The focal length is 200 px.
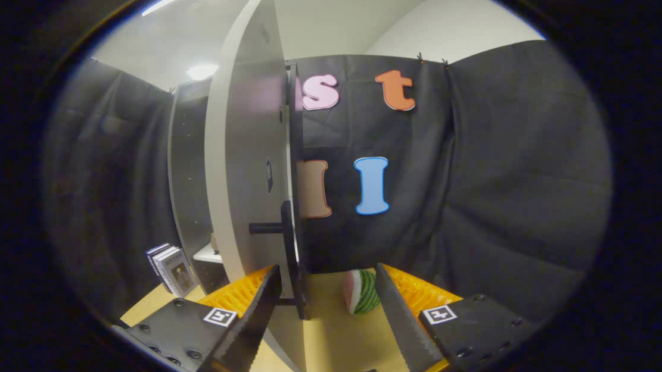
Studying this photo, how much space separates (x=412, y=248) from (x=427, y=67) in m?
1.137

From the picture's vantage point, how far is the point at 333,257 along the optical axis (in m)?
1.008

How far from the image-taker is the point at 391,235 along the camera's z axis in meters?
0.948

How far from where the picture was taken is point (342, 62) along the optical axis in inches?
32.17

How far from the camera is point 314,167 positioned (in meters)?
0.933

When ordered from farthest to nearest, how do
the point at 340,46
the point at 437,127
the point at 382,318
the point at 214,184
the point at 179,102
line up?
1. the point at 340,46
2. the point at 437,127
3. the point at 382,318
4. the point at 179,102
5. the point at 214,184

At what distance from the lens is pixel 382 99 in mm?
834

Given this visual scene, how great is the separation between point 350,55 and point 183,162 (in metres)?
0.956

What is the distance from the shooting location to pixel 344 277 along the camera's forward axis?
89.6 centimetres

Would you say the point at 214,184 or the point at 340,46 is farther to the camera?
the point at 340,46

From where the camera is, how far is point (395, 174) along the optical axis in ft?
2.945

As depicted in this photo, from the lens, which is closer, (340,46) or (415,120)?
(415,120)

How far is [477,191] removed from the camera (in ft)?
2.231

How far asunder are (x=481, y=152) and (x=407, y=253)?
0.708m

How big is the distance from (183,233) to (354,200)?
0.752 m

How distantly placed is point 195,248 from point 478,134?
48.04 inches

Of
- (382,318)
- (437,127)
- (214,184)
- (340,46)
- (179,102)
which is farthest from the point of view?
(340,46)

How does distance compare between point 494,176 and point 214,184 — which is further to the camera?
point 494,176

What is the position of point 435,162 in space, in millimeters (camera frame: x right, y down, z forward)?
(500, -131, 840)

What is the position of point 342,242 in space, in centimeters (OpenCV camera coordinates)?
(6.0, 34.2, 98.8)

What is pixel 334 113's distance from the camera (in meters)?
0.876

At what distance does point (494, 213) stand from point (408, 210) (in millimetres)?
430

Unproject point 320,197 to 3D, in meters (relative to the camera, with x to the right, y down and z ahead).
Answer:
(-0.053, 0.067, 0.958)
